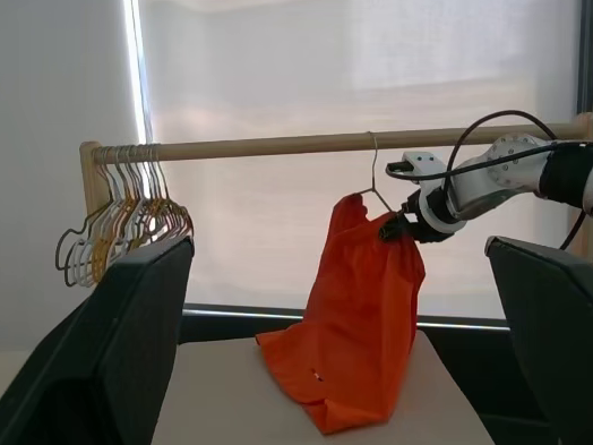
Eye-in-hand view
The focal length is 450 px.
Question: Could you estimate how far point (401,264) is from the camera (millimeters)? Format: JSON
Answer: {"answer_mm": 596}

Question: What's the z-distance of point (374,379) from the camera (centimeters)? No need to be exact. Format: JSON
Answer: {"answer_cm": 54}

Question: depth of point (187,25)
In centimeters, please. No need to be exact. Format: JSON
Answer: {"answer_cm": 95}

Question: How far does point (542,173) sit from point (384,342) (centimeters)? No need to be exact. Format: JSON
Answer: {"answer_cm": 26}

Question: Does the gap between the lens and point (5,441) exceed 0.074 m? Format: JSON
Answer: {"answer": false}

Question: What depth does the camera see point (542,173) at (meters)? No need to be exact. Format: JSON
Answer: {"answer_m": 0.43}

